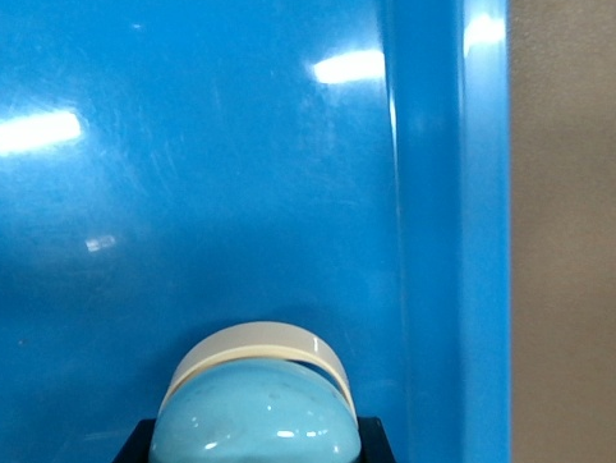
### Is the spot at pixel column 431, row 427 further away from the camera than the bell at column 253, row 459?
yep

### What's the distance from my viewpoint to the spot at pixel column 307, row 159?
The camera's distance to the spot at pixel column 307, row 159 comes out to 159 millimetres.

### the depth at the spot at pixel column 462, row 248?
Along the camera's viewing axis, the spot at pixel column 462, row 248 is 137 millimetres out.

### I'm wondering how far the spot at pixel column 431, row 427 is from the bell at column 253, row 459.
The distance of the bell at column 253, row 459 from the spot at pixel column 431, row 427 is about 74 millimetres.

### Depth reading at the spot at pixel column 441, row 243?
The spot at pixel column 441, row 243 has a depth from the camera of 146 millimetres.

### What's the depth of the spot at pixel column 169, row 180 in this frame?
The z-distance from the camera to the spot at pixel column 169, row 180 is 158 millimetres.

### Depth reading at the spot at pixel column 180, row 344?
From where the picture was taken, the spot at pixel column 180, row 344 is about 168 millimetres away.

